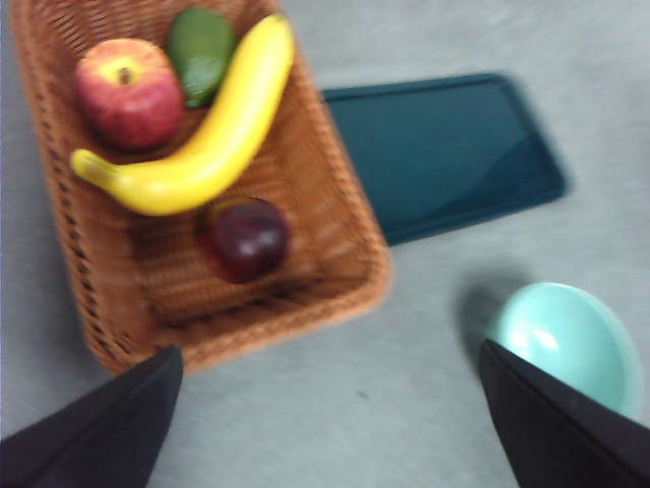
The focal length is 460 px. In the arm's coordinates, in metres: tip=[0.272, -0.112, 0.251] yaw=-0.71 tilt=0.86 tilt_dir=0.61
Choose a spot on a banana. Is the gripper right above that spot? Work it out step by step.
Banana: at (208, 133)
Going straight down, the gripper lands at: (245, 431)
Error right in the picture ≈ -0.048 m
Error up in the picture ≈ 0.194 m
Picture right, in the arm's axes = (cos(yaw), sin(yaw)) = (cos(-0.71), sin(-0.71)) = (0.758, -0.652)
Picture up, in the arm's axes = (-sin(yaw), cos(yaw)) = (0.652, 0.758)
Move = error right · picture right + error up · picture up = -0.048 · (0.758, -0.652) + 0.194 · (0.652, 0.758) = (0.090, 0.178) m
Target = tip + move = (0.272, -0.112) + (0.090, 0.178) = (0.362, 0.066) m
Distance to move = √(0.090² + 0.178²) = 0.199 m
Lined up (within 0.02 m)? 0.199 ≥ 0.02, so no
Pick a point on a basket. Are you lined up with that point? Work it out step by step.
Basket: at (345, 276)
Going straight down, the gripper lands at: (245, 431)
Error right in the picture ≈ 0.060 m
Error up in the picture ≈ 0.105 m
Picture right, in the arm's axes = (cos(yaw), sin(yaw)) = (cos(-0.71), sin(-0.71)) = (0.758, -0.652)
Picture up, in the arm's axes = (-sin(yaw), cos(yaw)) = (0.652, 0.758)
Move = error right · picture right + error up · picture up = 0.060 · (0.758, -0.652) + 0.105 · (0.652, 0.758) = (0.114, 0.040) m
Target = tip + move = (0.272, -0.112) + (0.114, 0.040) = (0.386, -0.072) m
Distance to move = √(0.114² + 0.040²) = 0.121 m
Lined up (within 0.02 m)? 0.121 ≥ 0.02, so no
